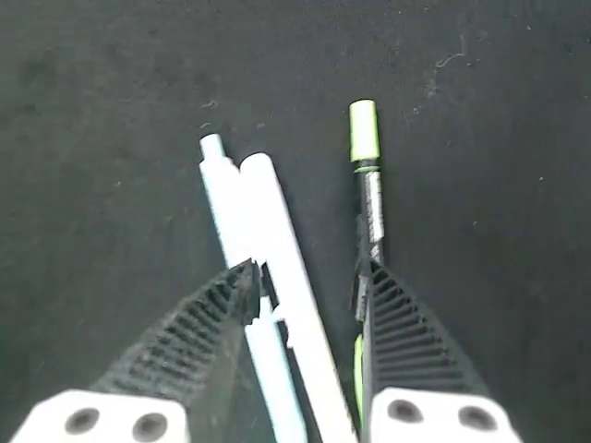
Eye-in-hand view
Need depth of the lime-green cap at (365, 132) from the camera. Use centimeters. Maybe 18.3 cm.
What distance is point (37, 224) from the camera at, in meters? 0.183 m.
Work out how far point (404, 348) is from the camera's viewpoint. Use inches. I'd estimate 3.7 in.
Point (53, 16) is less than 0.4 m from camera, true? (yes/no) yes
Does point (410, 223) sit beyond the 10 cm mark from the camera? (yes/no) yes
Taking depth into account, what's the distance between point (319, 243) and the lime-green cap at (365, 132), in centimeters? Just about 5.3 cm.
